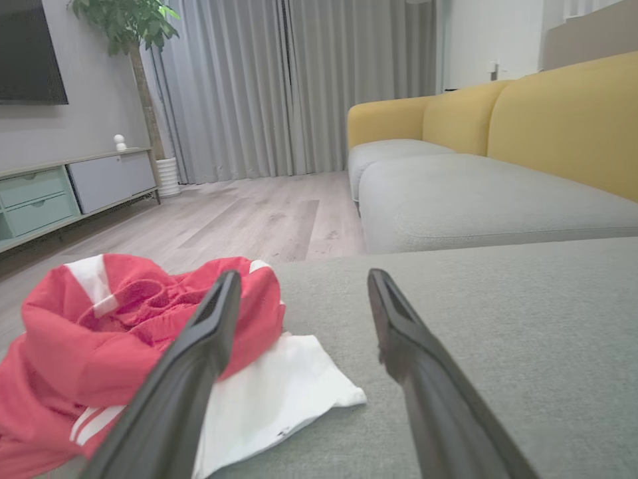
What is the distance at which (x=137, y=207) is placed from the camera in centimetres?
283.9

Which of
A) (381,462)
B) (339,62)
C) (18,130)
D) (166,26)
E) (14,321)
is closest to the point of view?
(381,462)

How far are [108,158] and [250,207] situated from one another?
1.04m

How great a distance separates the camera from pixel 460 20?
266.9cm

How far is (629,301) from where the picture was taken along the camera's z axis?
301mm

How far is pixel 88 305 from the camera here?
0.898 ft

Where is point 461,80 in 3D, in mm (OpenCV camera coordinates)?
(1146, -1283, 2704)

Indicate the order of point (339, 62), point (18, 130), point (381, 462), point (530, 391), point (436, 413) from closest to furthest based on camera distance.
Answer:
point (436, 413) → point (381, 462) → point (530, 391) → point (18, 130) → point (339, 62)

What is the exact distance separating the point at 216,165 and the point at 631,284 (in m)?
3.87

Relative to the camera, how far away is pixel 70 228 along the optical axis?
7.419 feet

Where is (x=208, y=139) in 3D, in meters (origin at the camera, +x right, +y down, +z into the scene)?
(-1.261, -1.140, 3.688)

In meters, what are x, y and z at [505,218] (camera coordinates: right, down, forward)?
(0.372, -0.041, 0.666)

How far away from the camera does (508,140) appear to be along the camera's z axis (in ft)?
4.57

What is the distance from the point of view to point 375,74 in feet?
11.25

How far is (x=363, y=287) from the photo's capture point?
0.38m

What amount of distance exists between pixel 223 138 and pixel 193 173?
1.838 ft

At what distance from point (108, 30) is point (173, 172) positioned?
124.8cm

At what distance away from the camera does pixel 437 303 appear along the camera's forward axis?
0.33 m

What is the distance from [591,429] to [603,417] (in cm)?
1.4

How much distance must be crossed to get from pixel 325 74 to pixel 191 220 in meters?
2.21

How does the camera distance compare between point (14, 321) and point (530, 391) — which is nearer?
point (530, 391)

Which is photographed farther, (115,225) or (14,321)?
(115,225)

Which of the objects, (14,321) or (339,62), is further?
(339,62)
